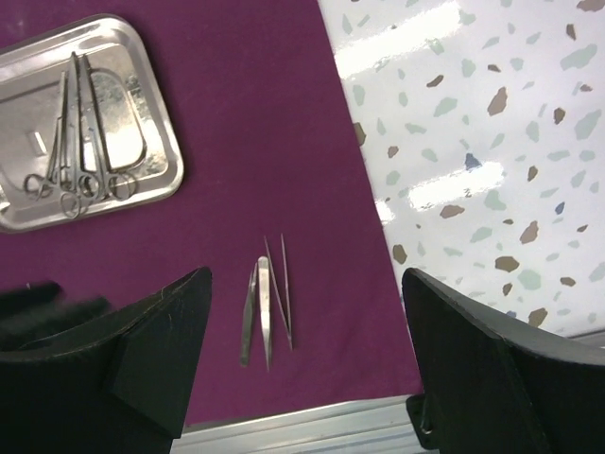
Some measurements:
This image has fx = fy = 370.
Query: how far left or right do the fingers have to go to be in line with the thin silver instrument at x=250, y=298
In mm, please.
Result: Left: 61 millimetres
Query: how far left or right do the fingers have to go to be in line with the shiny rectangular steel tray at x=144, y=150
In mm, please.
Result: Left: 158 millimetres
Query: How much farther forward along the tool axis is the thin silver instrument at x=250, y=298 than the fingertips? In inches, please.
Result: 4.5 inches
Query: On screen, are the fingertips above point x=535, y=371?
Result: Yes
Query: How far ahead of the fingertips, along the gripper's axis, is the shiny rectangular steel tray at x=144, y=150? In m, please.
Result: 0.206 metres
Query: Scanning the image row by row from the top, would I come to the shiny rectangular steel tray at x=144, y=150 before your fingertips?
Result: Yes
